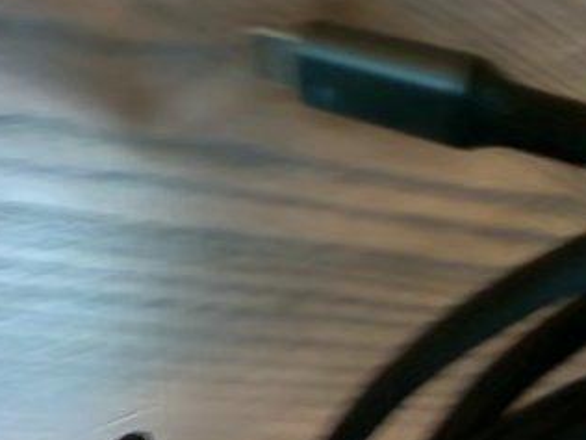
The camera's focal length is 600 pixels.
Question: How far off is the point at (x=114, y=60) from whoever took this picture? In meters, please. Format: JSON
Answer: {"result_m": 0.118}

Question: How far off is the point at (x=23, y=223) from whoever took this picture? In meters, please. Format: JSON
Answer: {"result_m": 0.131}

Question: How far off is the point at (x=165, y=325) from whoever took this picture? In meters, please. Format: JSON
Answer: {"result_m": 0.152}

